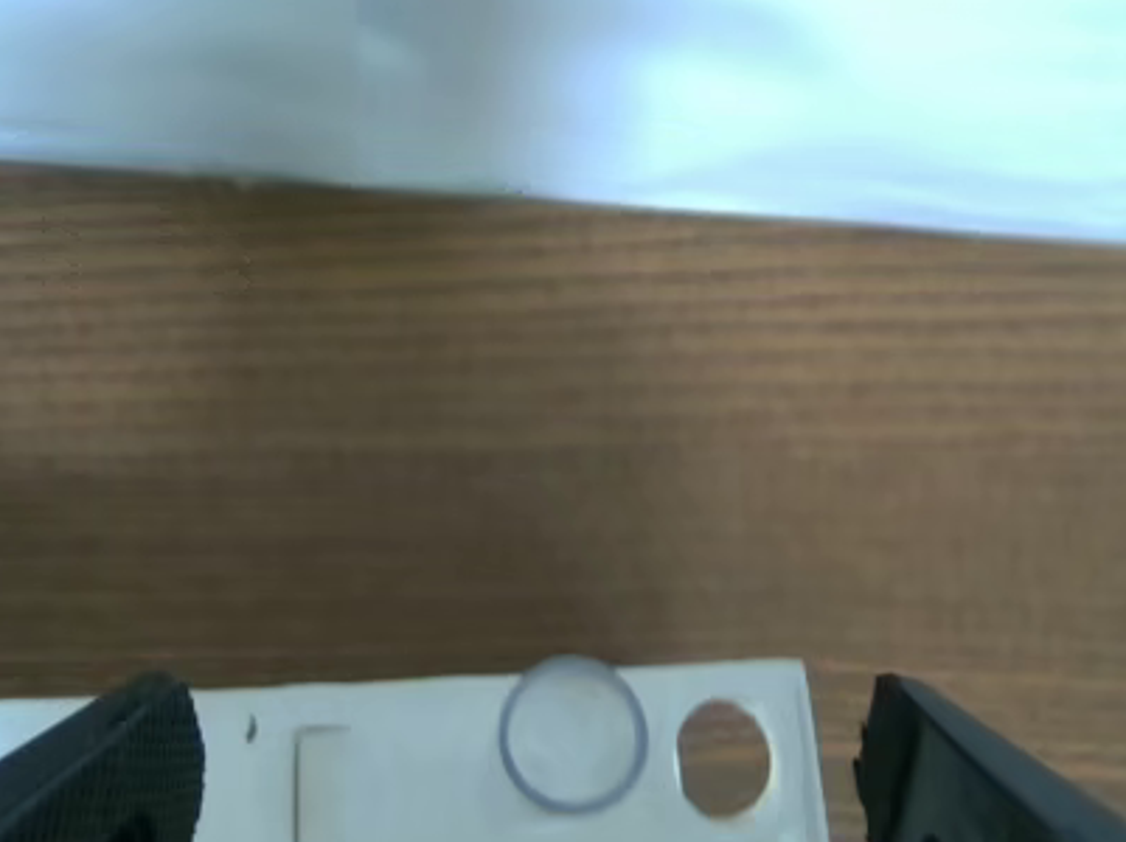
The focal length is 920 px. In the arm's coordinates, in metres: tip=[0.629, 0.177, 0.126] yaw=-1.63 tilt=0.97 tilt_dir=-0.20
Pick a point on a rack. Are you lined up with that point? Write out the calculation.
Rack: at (475, 776)
Going straight down, the gripper lands at: (496, 738)
Error right in the picture ≈ -0.003 m
Error up in the picture ≈ -0.005 m
Picture right, in the arm's axes = (cos(yaw), sin(yaw)) = (cos(-1.63), sin(-1.63)) = (-0.059, -0.998)
Picture up, in the arm's axes = (-sin(yaw), cos(yaw)) = (0.998, -0.059)
Move = error right × picture right + error up × picture up = -0.003 × (-0.059, -0.998) + (-0.005) × (0.998, -0.059) = (-0.005, 0.003) m
New position = tip + move = (0.629, 0.177) + (-0.005, 0.003) = (0.624, 0.180) m
Distance to move = √((-0.005)² + 0.003²) = 0.006 m
Lined up (within 0.02 m)? 0.006 < 0.02, so yes
